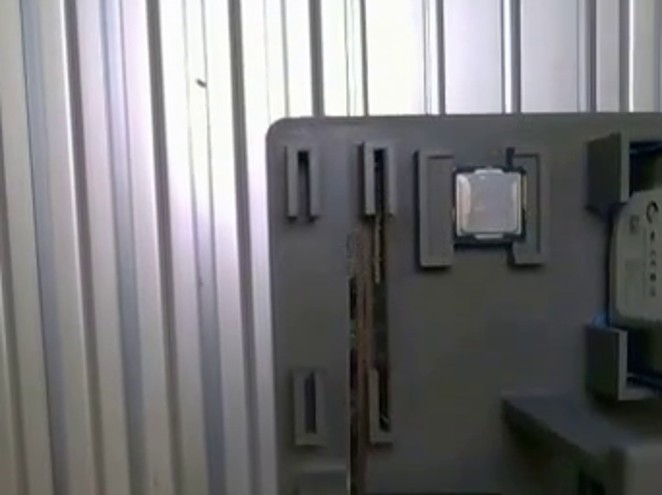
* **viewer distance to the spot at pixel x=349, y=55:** 0.393 m.
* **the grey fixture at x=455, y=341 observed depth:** 0.389 m.
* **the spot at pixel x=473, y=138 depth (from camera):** 0.389 m.
